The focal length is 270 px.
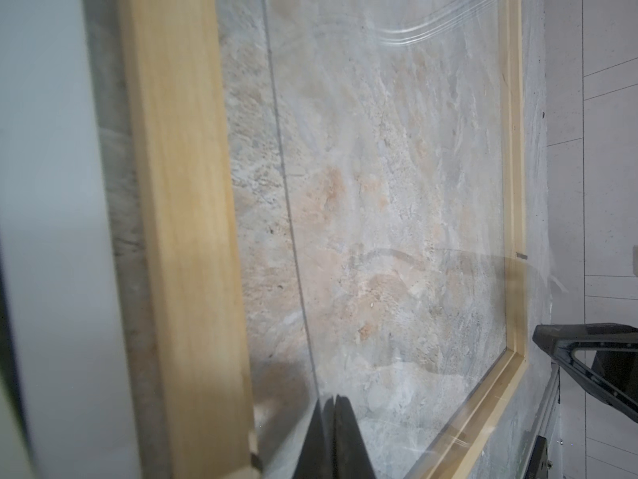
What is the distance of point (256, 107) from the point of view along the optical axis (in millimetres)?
90

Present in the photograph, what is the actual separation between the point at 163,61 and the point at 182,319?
0.056 meters

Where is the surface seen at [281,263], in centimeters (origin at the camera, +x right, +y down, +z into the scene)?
(-1.3, 0.8, 9.3)

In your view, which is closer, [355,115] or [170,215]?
[170,215]

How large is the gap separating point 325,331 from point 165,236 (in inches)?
2.63

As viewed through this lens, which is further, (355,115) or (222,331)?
(355,115)

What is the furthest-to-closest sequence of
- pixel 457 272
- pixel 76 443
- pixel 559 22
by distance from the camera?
pixel 559 22
pixel 457 272
pixel 76 443

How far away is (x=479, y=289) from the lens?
22.6 cm

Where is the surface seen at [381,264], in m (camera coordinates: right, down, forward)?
(0.031, 0.012, 0.132)

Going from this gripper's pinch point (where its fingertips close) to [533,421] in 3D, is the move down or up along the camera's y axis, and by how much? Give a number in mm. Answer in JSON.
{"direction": "down", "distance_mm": 187}

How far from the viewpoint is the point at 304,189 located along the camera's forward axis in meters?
0.102

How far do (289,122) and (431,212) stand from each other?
0.112m

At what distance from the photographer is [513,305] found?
291 millimetres

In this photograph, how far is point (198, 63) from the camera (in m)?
0.070

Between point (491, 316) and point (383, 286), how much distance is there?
18.2cm

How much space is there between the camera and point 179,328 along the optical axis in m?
0.064

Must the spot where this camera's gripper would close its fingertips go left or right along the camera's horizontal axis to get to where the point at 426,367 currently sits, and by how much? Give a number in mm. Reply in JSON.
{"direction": "right", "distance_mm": 65}

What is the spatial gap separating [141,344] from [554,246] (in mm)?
689

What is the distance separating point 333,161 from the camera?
113mm

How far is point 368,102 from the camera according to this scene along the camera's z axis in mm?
130

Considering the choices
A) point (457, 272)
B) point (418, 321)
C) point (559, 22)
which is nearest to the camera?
point (418, 321)

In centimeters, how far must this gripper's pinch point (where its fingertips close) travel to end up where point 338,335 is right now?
2.7

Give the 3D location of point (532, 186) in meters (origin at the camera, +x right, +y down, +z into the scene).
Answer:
(0.315, -0.073, 0.385)

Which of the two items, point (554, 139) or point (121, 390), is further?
point (554, 139)

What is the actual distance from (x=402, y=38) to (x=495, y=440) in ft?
1.067

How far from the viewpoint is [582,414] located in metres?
0.506

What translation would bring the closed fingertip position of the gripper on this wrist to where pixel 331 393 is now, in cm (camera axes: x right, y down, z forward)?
(0.2, 0.3, 1.5)
